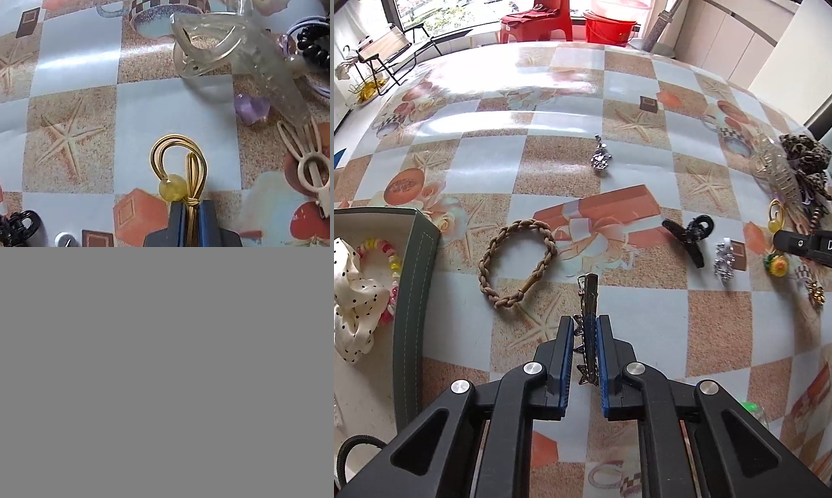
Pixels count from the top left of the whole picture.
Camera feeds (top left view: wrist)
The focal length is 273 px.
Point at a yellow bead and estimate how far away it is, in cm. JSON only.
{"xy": [173, 187], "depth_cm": 12.6}
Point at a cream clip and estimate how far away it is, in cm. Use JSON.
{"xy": [314, 167], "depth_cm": 12.7}
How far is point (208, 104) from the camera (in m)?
0.14
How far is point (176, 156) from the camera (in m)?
0.14
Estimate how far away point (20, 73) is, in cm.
16.6
